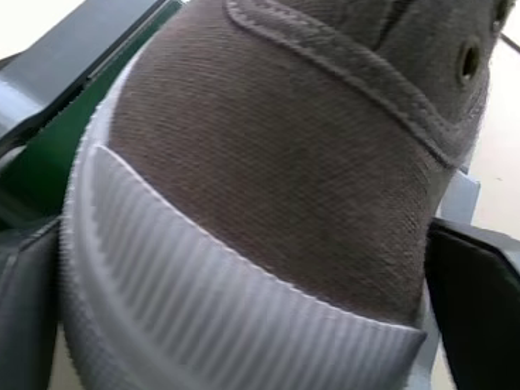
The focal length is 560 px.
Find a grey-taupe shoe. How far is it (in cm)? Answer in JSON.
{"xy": [266, 163], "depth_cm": 7.8}
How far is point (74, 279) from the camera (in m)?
0.08
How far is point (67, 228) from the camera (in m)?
0.09
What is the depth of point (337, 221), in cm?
7.8
